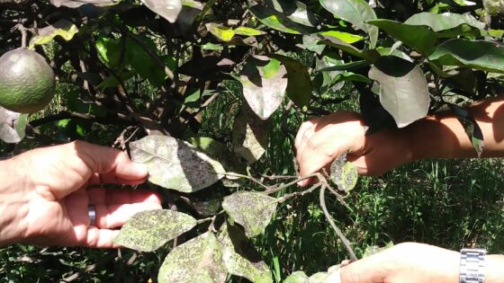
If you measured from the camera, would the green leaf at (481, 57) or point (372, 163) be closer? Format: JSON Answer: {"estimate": "green leaf at (481, 57)"}
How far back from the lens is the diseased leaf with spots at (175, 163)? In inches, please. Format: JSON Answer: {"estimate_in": 26}
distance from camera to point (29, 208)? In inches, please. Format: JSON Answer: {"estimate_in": 30}
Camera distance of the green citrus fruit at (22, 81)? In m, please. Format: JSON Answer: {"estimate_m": 0.62}
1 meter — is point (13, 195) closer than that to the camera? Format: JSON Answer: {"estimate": true}
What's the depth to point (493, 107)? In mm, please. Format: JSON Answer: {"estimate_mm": 834}
